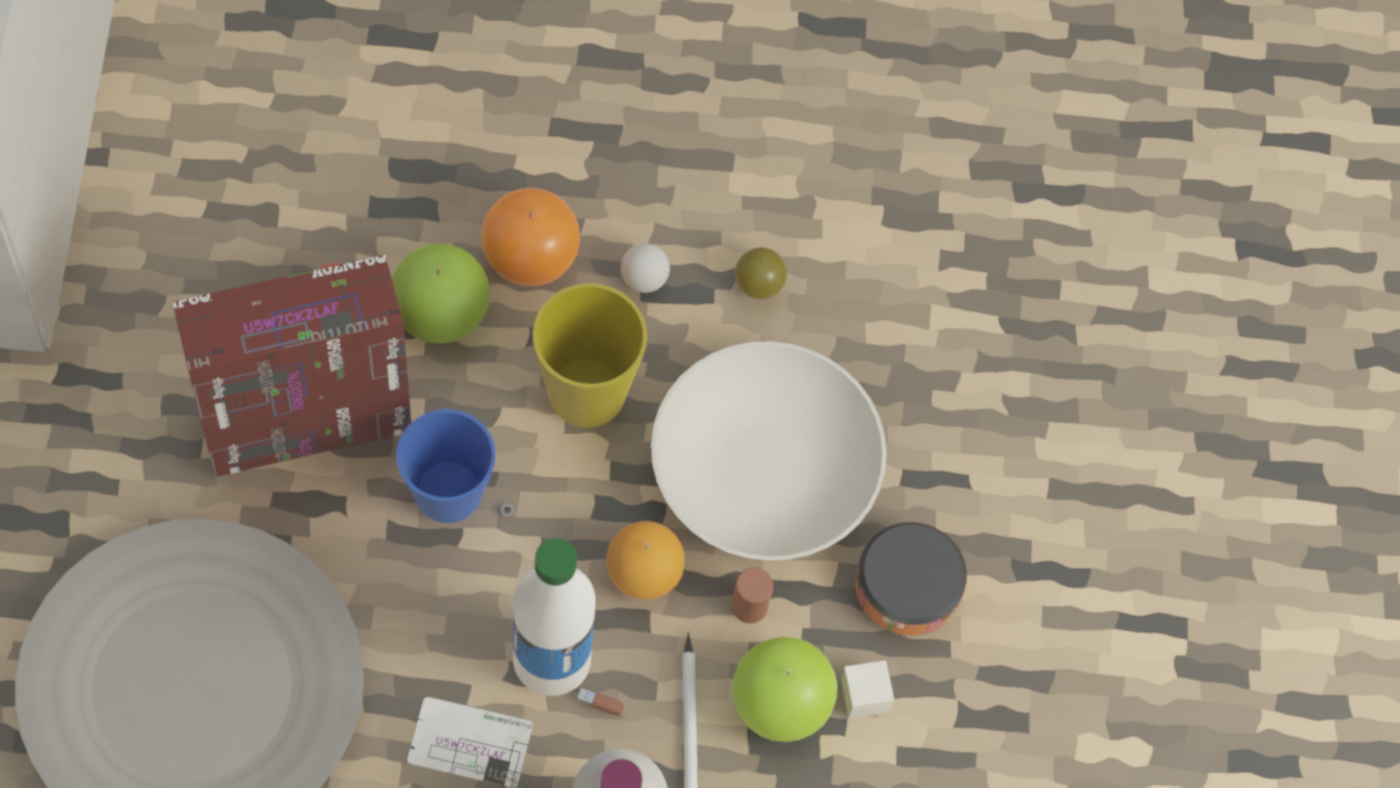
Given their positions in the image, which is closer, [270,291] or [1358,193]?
[270,291]

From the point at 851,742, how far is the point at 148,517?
577 millimetres

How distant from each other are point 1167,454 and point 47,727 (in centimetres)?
90.7

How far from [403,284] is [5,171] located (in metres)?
0.343

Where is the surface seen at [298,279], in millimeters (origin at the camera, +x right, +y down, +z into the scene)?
(-295, -84, 2217)

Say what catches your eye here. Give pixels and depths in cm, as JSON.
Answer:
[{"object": "card", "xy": [470, 742], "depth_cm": 230.8}, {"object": "ball", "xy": [645, 267], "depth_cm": 243.1}]

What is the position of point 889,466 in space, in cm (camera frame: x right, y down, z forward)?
(15.2, 5.8, 241.7)

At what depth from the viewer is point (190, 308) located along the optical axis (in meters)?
2.203

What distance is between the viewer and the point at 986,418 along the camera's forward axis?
7.999 feet

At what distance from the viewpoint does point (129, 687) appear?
7.566 ft

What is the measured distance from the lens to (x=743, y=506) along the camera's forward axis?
239.2 cm

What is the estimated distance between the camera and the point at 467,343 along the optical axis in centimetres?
243.8

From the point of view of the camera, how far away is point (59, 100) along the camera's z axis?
2354 millimetres

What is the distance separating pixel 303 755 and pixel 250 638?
0.106 meters

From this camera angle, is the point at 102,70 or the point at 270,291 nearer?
the point at 270,291

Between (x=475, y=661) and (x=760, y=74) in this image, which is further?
(x=760, y=74)

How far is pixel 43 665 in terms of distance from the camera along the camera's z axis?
90.50 inches

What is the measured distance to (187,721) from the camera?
2298 millimetres
